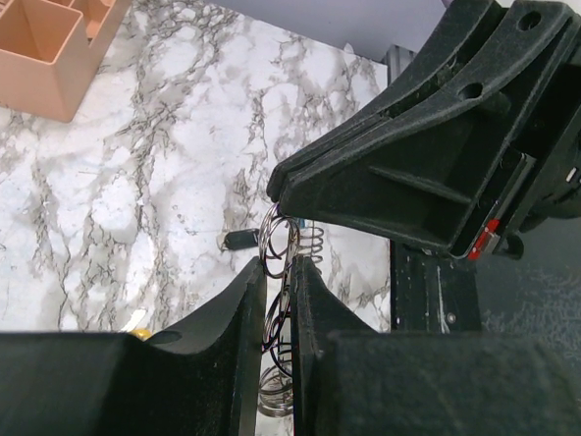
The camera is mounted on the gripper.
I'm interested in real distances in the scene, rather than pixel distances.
- Could you work out the distance between the spot at pixel (466,273) and the spot at pixel (18,84)? Roughly is fine. Reply in plain English.
- 57 centimetres
- Compute the depth of the spot at pixel (88,107) in camera coordinates. Roughly is fine. Reply in plain English.
- 46 centimetres or so.
- Between the spot at pixel (88,107) and the spot at pixel (425,379), what's the distance? Roughly is fine. Reply in plain English.
- Around 52 centimetres.
- Which is the more distant of the spot at pixel (418,337) and the spot at pixel (159,340)? Reply in plain English.
- The spot at pixel (159,340), by depth.
- What's the distance from my viewpoint to the spot at pixel (18,84)? Roughly is fine. Reply in plain English.
- It's about 40 centimetres away.
- What depth would a depth sensor at the camera report for the spot at pixel (201,161)? Roughly is fine. Reply in plain English.
- 48 centimetres.
- closer one? the spot at pixel (425,379) / the spot at pixel (466,273)
Reply in plain English.
- The spot at pixel (425,379) is closest.
- What is the Euclidean distance between the spot at pixel (201,161) and the spot at pixel (418,337)? Roughly is fine. Reply in plain English.
- Somewhere around 46 centimetres.
